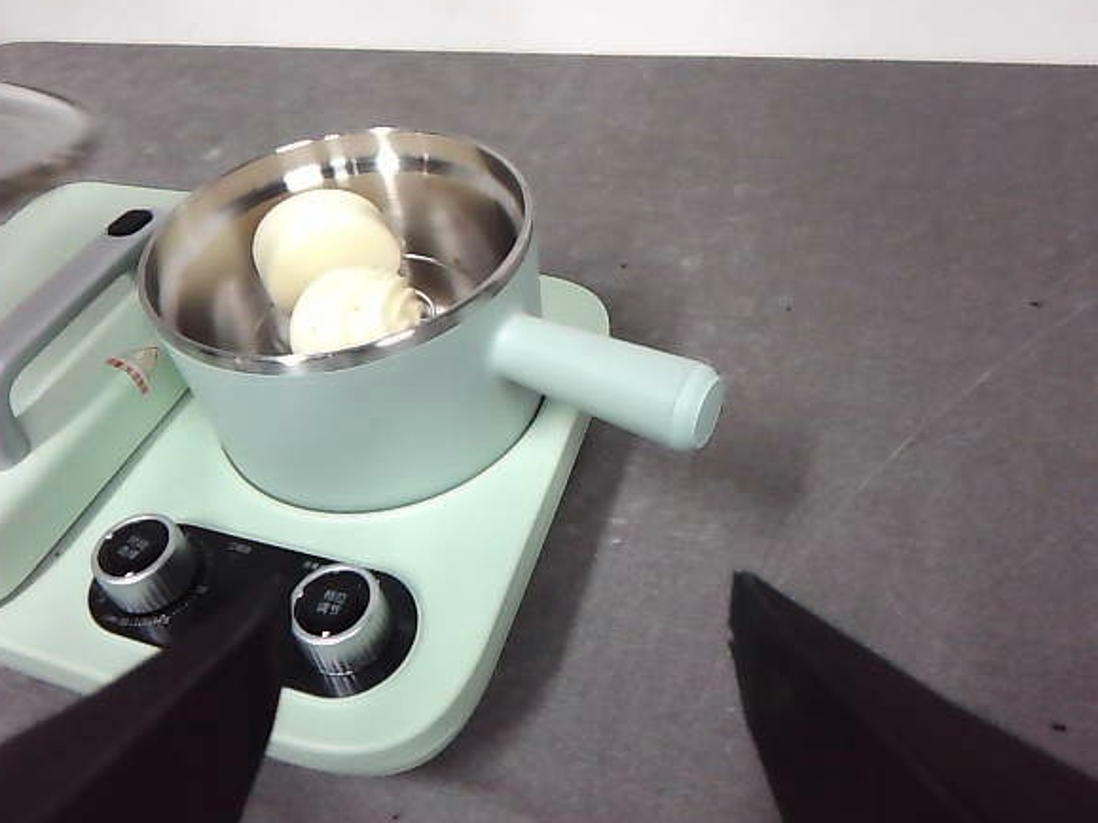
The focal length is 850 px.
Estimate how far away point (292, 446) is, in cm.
32.2
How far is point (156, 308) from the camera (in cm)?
31.9
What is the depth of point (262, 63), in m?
0.821
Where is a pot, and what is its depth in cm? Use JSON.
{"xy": [374, 425], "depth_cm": 31.3}
